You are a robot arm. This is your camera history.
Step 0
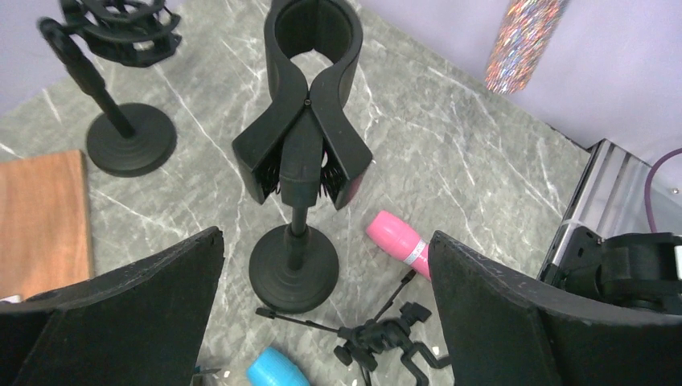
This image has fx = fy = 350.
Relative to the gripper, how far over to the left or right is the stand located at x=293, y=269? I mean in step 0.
Left: 2.0 inches

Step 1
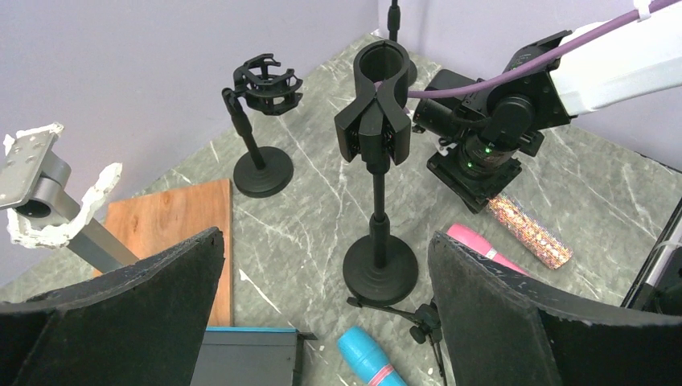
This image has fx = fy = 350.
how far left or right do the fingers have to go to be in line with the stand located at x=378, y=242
Right: 2.1 inches

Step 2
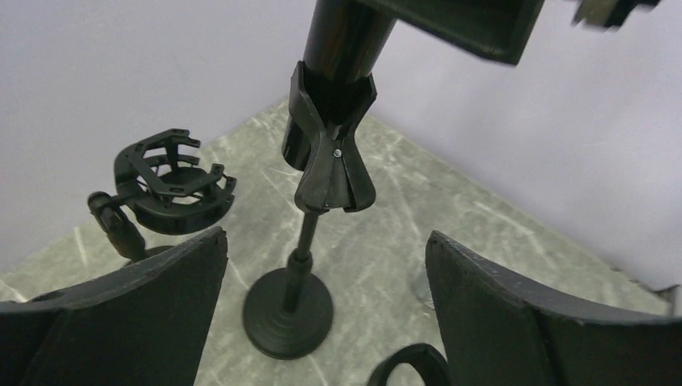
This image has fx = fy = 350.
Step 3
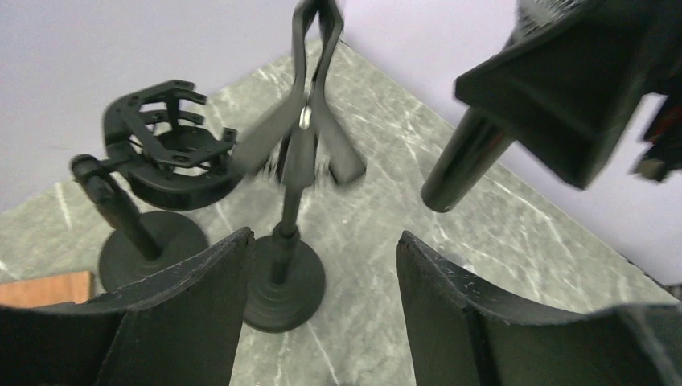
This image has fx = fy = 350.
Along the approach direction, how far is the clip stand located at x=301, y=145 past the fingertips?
Approx. 0.6 inches

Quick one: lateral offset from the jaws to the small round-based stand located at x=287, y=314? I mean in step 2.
Left: 2.2 inches

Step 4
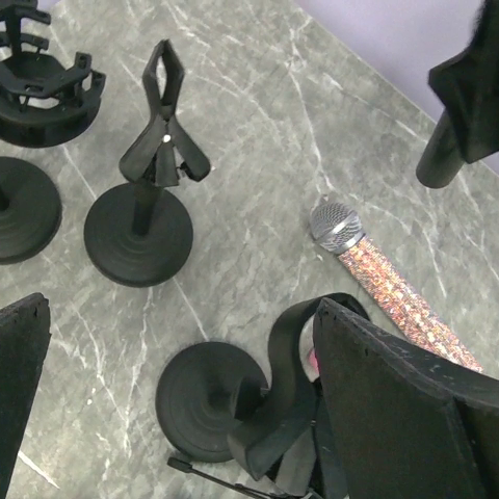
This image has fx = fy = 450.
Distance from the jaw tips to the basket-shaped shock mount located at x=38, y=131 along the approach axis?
Approx. 6.4 inches

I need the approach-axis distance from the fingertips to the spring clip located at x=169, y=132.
Approx. 5.0 inches

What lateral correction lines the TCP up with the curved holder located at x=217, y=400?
Right: 0.9 inches

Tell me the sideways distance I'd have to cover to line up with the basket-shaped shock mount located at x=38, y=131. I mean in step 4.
Left: 3.9 inches

